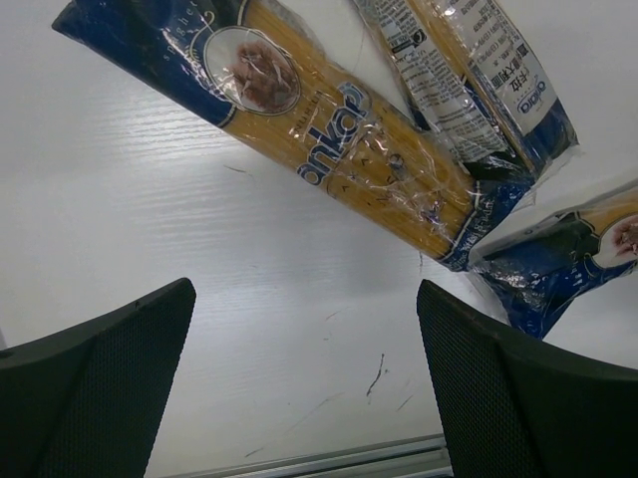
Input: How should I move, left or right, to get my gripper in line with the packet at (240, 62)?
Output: left
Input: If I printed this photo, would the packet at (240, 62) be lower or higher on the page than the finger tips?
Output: higher
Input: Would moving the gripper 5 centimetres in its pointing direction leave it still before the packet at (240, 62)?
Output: yes
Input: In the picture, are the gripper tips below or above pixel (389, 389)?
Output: above
